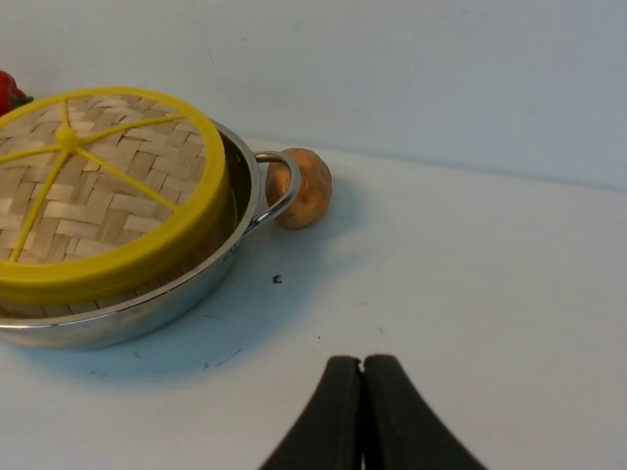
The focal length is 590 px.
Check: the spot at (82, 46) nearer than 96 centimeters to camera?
Yes.
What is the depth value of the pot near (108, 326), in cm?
40.4
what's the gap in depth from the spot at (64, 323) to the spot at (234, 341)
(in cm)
7.0
